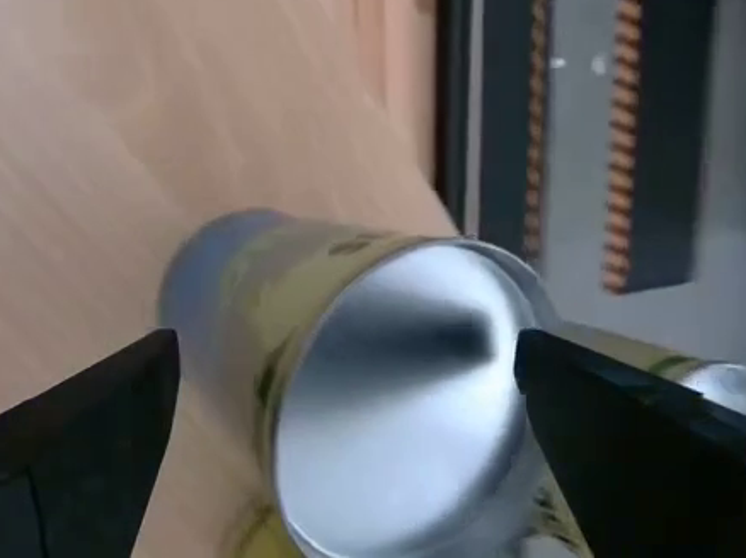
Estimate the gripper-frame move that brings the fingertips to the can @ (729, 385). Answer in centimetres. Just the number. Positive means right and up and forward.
[+10, -3, +3]
